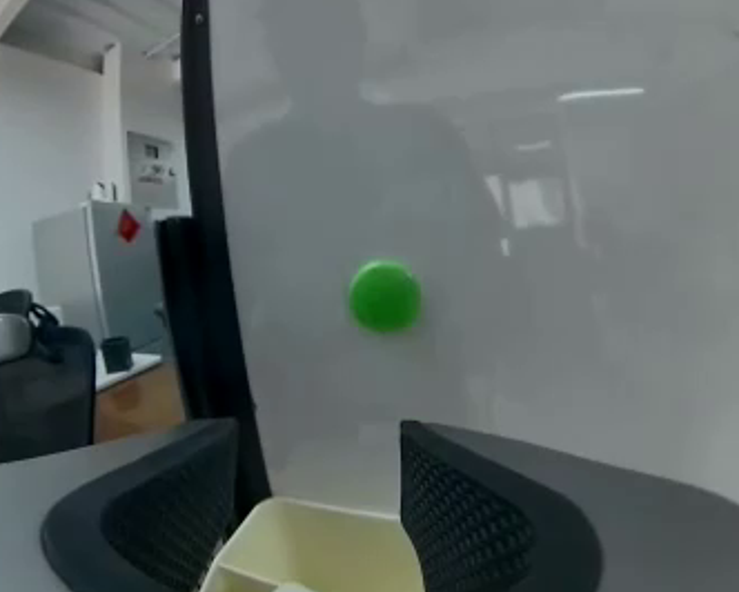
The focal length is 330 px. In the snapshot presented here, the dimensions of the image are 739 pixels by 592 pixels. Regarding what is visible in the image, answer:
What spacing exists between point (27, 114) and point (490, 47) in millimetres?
2969

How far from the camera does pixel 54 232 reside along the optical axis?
1.529 meters

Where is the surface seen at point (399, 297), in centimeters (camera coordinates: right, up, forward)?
(1.2, -0.1, 14.0)

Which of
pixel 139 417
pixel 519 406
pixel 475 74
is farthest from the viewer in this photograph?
pixel 139 417

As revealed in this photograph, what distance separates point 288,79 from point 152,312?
2.306 m

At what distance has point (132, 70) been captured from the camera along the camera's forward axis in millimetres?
2002

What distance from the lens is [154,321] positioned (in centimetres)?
198.5

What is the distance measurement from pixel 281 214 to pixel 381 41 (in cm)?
9.4

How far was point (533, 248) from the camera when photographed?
5.17 inches

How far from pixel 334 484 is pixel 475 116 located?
19.2cm

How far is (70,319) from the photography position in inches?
64.57

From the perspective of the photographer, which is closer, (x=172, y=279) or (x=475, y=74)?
(x=475, y=74)

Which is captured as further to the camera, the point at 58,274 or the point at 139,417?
the point at 58,274

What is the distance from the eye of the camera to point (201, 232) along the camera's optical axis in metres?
0.155

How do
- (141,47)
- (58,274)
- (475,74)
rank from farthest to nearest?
(141,47) > (58,274) > (475,74)

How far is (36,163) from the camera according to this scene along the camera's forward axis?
1.548m

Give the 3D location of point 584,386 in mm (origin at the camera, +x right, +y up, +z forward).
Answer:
(93, -40, 137)

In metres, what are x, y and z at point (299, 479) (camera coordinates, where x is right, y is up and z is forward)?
(-0.037, -0.105, 0.179)

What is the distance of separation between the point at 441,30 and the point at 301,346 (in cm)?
16.0

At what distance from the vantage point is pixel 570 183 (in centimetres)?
12.3

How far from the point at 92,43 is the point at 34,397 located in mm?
2982

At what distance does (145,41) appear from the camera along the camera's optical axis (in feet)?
6.418
